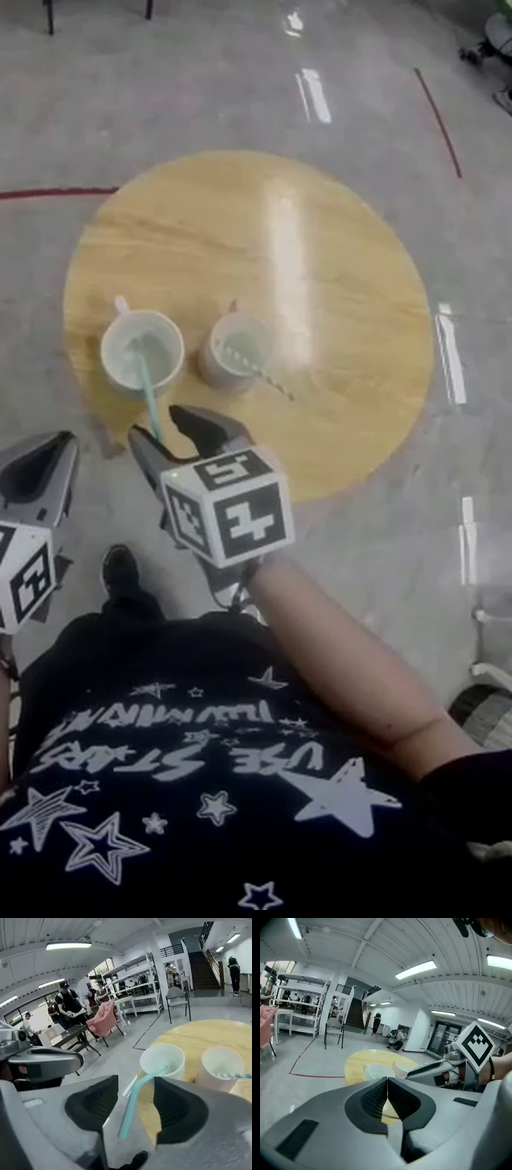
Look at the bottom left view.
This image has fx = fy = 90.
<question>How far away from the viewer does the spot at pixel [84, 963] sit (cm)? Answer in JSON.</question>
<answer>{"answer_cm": 317.5}</answer>
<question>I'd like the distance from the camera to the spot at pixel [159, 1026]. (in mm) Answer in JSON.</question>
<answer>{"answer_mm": 1998}</answer>
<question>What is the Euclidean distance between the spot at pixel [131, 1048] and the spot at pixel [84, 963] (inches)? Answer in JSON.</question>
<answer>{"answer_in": 185.3}</answer>
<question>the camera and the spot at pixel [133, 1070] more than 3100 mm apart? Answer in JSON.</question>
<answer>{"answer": false}</answer>
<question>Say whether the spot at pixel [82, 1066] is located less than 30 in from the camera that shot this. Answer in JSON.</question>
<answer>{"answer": false}</answer>
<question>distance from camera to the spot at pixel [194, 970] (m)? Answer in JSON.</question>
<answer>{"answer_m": 3.026}</answer>
